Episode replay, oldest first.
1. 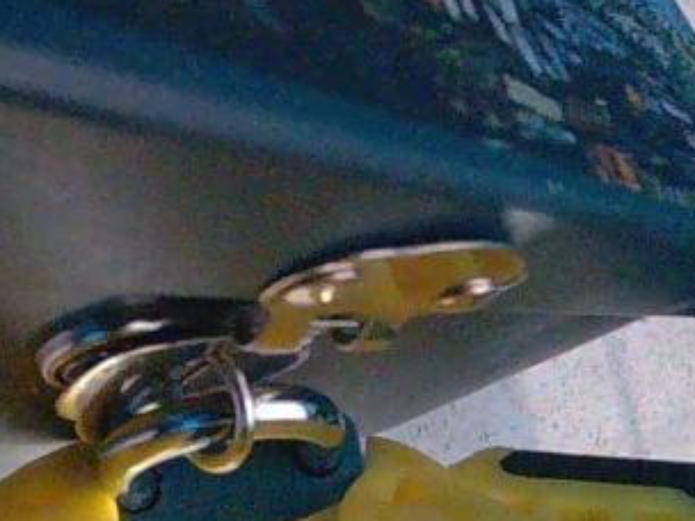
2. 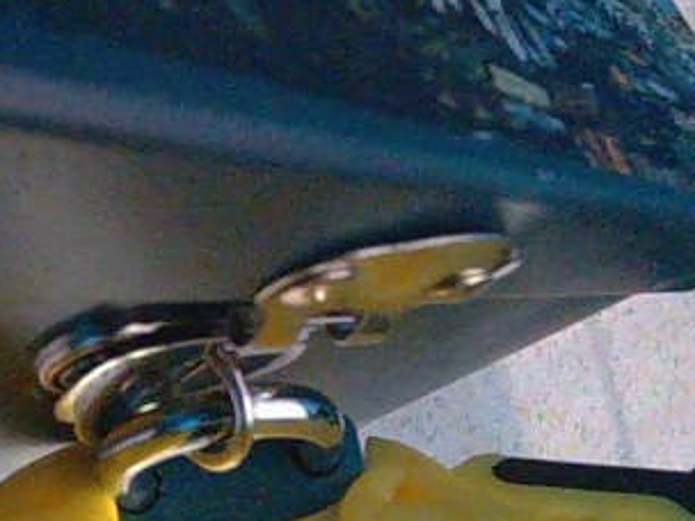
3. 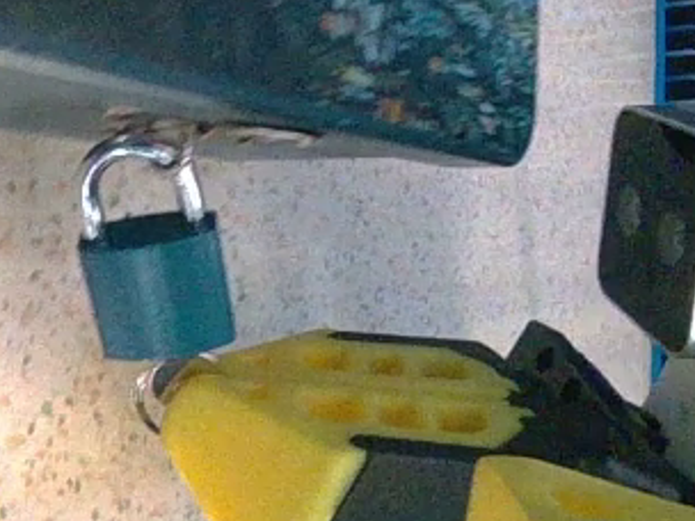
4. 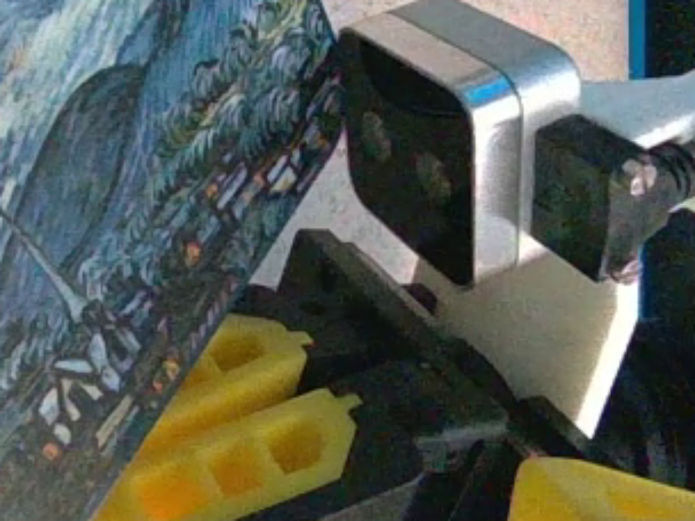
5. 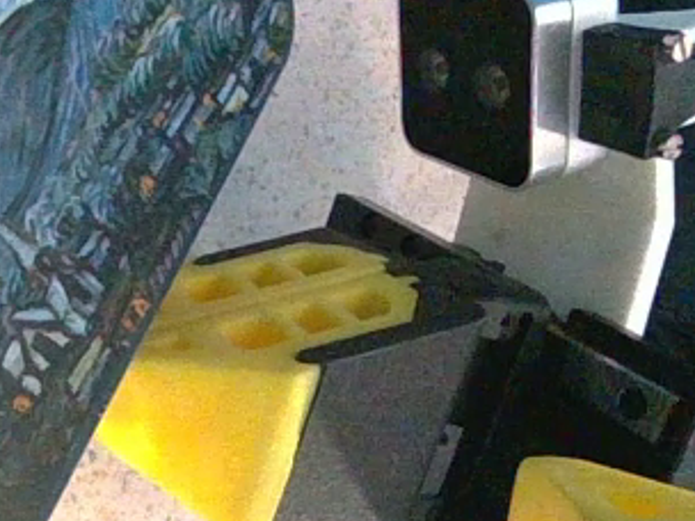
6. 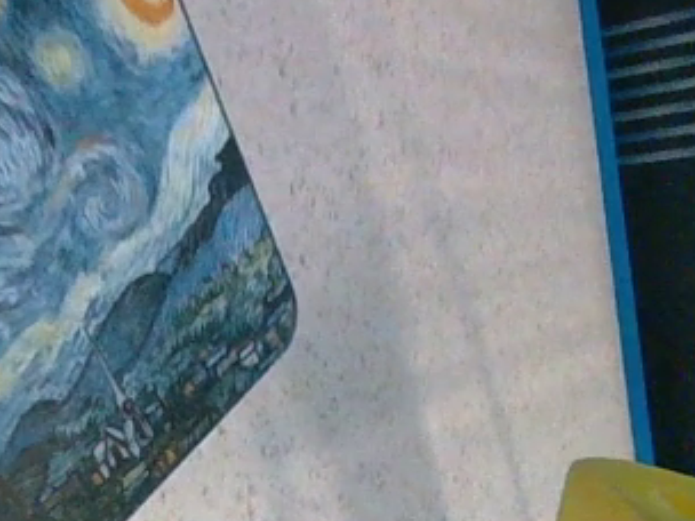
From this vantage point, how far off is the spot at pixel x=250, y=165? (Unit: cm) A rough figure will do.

Approximately 37 cm.

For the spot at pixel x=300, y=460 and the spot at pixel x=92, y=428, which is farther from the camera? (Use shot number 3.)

The spot at pixel x=92, y=428.

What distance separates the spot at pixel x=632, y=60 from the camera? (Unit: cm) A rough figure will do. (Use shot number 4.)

Approximately 62 cm.

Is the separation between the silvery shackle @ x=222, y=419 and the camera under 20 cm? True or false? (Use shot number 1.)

True.

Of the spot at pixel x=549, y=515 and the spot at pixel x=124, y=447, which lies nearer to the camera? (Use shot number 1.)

The spot at pixel x=124, y=447.

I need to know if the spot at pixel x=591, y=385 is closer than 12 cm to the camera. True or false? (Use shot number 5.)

False.

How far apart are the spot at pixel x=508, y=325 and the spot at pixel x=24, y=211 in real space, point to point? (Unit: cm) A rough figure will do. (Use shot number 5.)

Approximately 10 cm.

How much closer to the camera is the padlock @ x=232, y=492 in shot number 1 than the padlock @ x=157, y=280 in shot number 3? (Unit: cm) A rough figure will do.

6 cm.

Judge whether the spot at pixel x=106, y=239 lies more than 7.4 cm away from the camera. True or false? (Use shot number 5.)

True.

